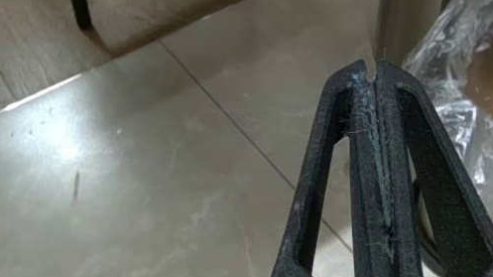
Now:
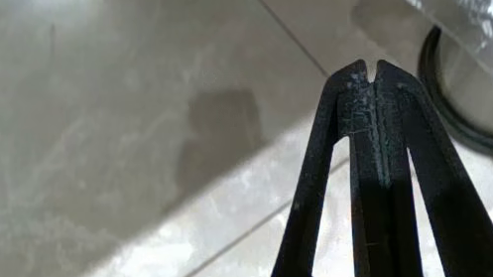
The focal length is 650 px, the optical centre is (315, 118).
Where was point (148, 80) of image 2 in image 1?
[160, 222]
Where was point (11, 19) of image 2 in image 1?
[40, 168]
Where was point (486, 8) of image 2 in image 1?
[455, 137]
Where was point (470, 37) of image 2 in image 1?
hidden
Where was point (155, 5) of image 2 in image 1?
[170, 158]
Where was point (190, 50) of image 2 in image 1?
[200, 196]
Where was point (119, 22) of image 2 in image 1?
[137, 172]
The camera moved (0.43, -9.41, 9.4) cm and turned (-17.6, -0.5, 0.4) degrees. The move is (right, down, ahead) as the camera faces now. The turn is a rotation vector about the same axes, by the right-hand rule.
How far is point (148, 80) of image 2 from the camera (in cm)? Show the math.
Match in image 1: (160, 222)
Lens distortion: small
With the camera's turn undone = (160, 222) rotated by (17.6, 0.5, -0.4) degrees = (166, 22)
Parallax in y = 22 - 80 = -58 px
Pixels from centre = 22 - 118 = -96 px
Depth = (focal length × move down - pixels from centre × move ahead) / parallax = (650 × (-9.41) - (-96) × 9.4) / (-58) = (-6116.5 - (-902.4)) / (-58) = -5214.1 / (-58) = 89.9 cm
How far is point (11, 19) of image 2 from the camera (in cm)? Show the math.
Match in image 1: (40, 168)
Lens distortion: small
With the camera's turn undone = (40, 168) rotated by (17.6, 0.5, -0.4) degrees = (40, -32)
Parallax in y = -32 - 19 = -51 px
Pixels from centre = -32 - 118 = -150 px
Depth = (focal length × move down - pixels from centre × move ahead) / parallax = (650 × (-9.41) - (-150) × 9.4) / (-51) = (-6116.5 - (-1410)) / (-51) = -4706.5 / (-51) = 92.3 cm
